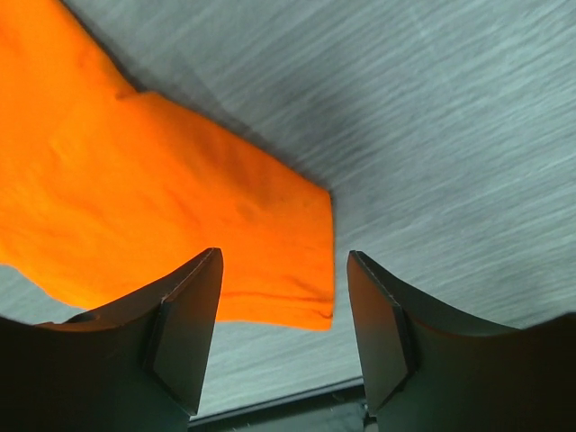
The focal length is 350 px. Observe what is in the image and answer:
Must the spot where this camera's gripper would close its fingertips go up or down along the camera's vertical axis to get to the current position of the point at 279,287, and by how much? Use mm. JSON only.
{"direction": "down", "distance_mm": 20}

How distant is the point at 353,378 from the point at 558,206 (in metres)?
0.142

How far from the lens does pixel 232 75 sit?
14.4 centimetres

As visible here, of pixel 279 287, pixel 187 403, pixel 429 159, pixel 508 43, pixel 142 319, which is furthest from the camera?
pixel 279 287

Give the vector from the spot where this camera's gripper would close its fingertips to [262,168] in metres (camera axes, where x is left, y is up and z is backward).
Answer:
(0.009, 0.039, -0.008)

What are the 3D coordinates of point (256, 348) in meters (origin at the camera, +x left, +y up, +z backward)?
(0.020, -0.081, -0.214)

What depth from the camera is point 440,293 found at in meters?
0.174

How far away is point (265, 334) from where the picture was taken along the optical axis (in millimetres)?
208

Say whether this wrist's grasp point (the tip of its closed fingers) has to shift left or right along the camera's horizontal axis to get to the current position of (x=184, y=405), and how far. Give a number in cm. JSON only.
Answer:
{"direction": "left", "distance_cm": 2.6}

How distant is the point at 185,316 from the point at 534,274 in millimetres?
156

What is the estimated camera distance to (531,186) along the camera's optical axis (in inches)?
5.67

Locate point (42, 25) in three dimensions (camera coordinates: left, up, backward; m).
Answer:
(0.101, 0.078, -0.143)

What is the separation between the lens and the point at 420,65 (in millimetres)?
131

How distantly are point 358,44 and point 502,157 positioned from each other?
73 mm

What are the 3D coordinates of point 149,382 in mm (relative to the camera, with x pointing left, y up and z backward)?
(30, -35, -74)

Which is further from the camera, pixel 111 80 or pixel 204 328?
pixel 111 80

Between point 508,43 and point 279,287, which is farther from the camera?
point 279,287

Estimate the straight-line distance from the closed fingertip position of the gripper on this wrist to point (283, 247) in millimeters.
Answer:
25

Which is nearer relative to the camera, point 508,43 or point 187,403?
point 187,403

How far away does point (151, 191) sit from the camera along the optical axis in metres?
0.167

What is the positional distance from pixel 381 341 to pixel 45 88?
0.562 feet

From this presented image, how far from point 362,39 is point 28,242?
0.677 ft

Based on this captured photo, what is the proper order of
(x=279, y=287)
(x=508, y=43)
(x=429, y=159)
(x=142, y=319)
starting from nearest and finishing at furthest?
(x=142, y=319) < (x=508, y=43) < (x=429, y=159) < (x=279, y=287)

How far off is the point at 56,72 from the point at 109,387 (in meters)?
0.146

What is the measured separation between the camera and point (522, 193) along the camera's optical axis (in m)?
0.146

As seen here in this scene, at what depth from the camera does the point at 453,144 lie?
142 mm

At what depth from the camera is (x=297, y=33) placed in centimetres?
13.3
